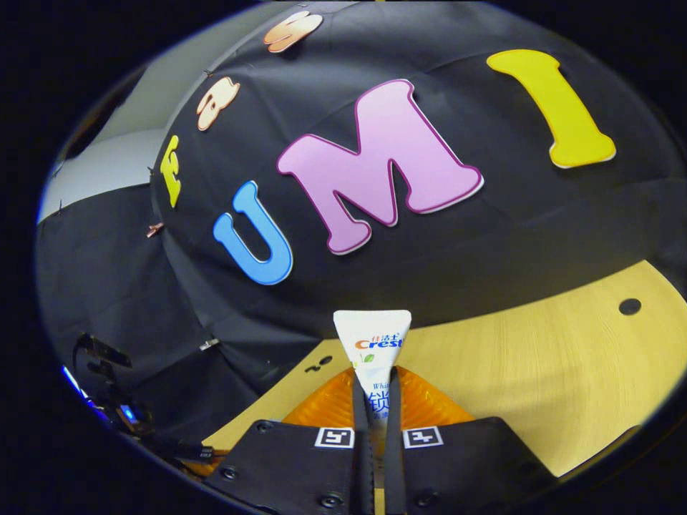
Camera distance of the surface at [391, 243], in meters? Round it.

0.46

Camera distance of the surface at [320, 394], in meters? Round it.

0.10

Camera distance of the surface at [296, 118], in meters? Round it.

0.41

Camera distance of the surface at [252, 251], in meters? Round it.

0.67

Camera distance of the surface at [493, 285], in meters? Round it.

0.40

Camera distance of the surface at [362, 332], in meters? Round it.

0.13

